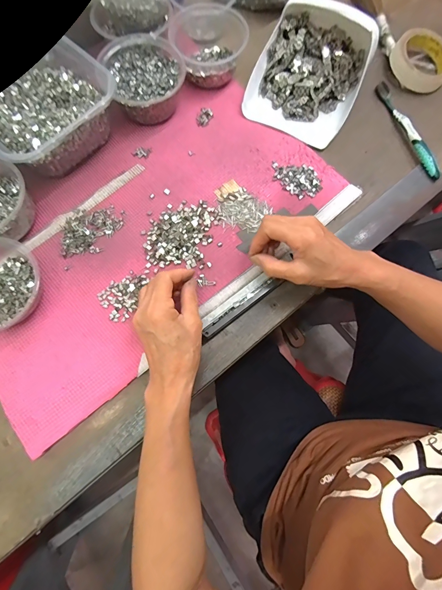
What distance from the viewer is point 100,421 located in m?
0.35

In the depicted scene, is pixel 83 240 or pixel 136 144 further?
pixel 136 144

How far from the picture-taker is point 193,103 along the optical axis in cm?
45.8

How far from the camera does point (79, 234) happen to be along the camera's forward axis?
1.302 feet

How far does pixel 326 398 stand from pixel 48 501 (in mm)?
476

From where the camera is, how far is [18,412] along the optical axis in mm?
339

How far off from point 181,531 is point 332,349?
2.959 ft

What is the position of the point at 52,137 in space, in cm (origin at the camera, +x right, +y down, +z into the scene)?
(-21.0, -19.5, 36.9)

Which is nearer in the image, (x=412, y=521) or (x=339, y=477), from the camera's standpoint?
(x=412, y=521)

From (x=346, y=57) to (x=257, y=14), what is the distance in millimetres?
213

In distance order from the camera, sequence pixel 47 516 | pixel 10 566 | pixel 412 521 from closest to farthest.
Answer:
1. pixel 412 521
2. pixel 47 516
3. pixel 10 566

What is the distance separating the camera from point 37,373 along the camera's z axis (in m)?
0.35

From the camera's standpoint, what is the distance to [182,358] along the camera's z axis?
299 mm

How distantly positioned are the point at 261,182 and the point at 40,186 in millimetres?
310

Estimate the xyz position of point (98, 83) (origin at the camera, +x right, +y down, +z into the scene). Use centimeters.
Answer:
(-16.3, -28.3, 39.7)

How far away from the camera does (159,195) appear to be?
41.7 centimetres

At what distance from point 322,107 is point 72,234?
416mm

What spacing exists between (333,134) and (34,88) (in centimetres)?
43.6

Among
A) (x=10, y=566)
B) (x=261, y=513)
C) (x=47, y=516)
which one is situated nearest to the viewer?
(x=47, y=516)

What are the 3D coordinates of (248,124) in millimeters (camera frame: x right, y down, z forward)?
(41, -256, 448)

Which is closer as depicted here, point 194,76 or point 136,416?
point 136,416

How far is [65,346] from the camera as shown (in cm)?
36.2

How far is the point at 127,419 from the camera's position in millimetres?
351
